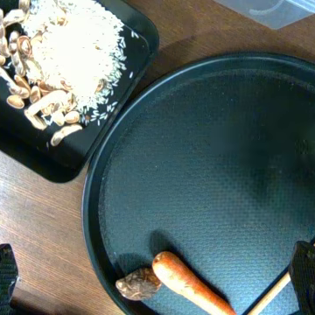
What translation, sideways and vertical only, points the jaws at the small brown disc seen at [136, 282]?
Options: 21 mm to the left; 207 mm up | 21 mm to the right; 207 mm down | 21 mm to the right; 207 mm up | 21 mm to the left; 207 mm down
21 mm to the left; 207 mm down
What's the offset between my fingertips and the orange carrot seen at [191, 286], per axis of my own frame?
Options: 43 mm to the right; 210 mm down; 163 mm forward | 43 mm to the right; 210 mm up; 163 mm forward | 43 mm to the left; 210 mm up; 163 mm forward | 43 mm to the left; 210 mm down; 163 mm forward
43 mm to the right; 210 mm down; 163 mm forward
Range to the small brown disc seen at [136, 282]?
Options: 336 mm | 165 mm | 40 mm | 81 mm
336 mm
